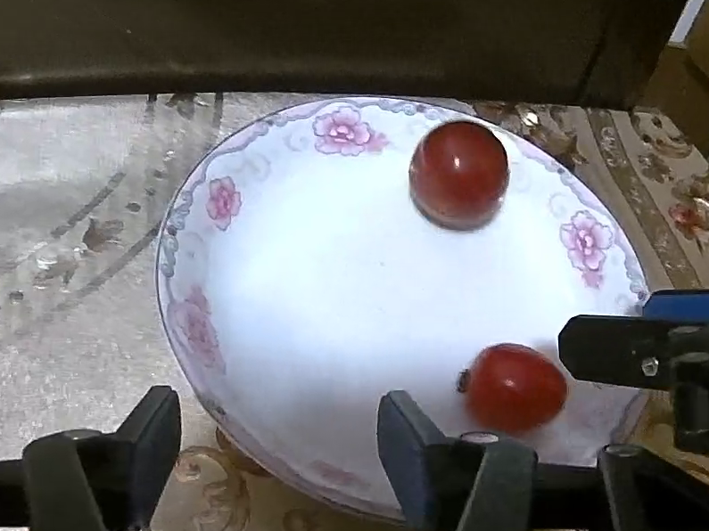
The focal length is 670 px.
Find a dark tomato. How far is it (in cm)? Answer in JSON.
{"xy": [459, 164], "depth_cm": 24.9}
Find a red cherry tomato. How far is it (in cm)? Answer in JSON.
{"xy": [514, 388], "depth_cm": 19.9}
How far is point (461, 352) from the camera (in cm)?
23.4
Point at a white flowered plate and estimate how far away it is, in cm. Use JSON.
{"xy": [306, 289], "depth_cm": 24.5}
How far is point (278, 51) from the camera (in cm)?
30.3
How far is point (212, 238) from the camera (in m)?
0.239
